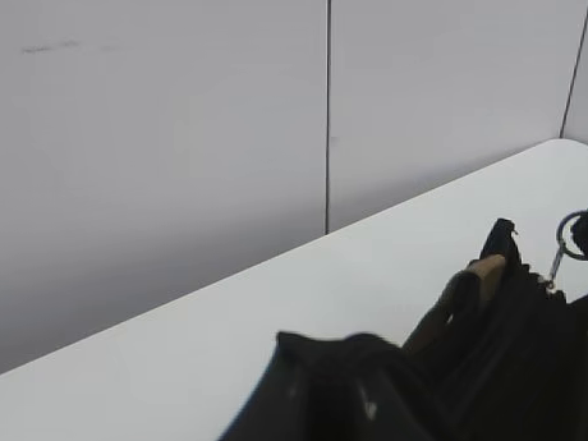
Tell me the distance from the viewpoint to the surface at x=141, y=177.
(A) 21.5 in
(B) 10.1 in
A
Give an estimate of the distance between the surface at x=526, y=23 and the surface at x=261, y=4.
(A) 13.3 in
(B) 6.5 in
A
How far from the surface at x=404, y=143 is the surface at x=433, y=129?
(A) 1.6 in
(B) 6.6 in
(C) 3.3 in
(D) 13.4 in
A
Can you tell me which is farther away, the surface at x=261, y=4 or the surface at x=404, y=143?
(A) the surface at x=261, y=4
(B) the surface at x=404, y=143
B
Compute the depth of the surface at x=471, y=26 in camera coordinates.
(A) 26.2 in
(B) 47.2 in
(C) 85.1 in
A
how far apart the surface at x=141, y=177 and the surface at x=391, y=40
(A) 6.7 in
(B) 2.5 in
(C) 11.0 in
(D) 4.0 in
C
